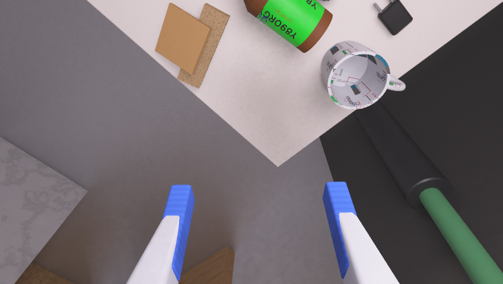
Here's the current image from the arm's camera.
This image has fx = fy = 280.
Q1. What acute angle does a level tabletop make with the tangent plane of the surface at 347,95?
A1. about 88°

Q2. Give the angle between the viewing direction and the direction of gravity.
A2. about 32°

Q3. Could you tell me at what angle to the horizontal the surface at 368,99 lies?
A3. about 88°

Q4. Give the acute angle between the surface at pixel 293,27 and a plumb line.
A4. about 72°

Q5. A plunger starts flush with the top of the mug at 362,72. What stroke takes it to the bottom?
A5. about 0.078 m

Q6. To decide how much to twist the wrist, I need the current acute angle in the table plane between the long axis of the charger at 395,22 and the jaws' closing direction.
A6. about 44°

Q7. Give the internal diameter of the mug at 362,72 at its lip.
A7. about 0.078 m

